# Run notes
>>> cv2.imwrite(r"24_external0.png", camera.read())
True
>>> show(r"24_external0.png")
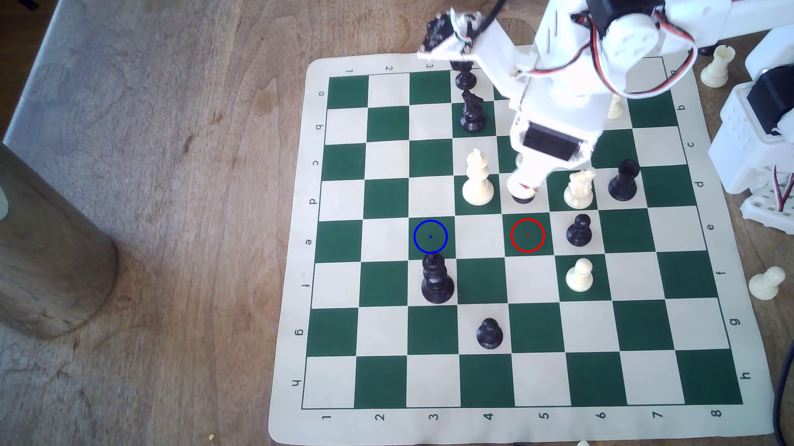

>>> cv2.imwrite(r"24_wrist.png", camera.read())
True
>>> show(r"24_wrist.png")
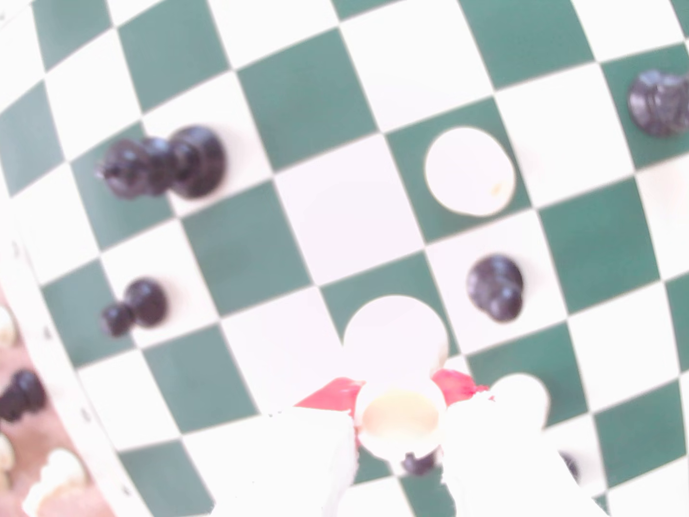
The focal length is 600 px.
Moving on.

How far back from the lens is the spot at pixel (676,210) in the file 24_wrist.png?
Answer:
171 millimetres.
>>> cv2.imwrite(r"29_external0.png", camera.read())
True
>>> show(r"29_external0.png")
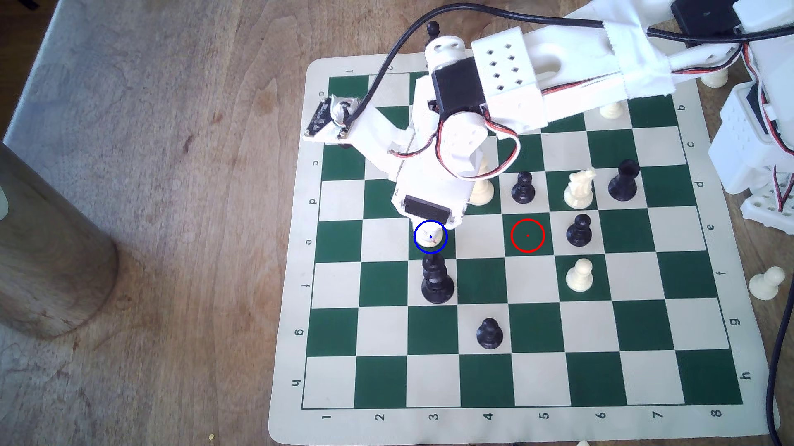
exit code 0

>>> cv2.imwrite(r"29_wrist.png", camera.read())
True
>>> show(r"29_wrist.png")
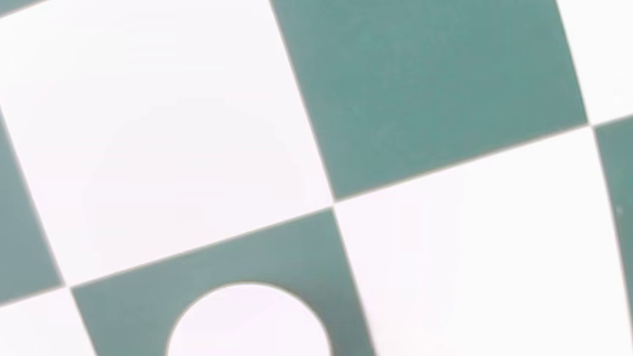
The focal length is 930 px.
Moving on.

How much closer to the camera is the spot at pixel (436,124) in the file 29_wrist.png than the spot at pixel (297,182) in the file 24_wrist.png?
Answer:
67 millimetres.
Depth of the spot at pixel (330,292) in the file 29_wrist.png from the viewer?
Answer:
124 millimetres.
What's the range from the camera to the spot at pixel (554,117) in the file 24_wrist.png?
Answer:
171 millimetres.
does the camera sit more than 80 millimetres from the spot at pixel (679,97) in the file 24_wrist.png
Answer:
Yes.
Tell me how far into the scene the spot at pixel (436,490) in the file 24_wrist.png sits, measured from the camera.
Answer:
202 millimetres.
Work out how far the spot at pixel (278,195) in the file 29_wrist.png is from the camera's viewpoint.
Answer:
121 millimetres.
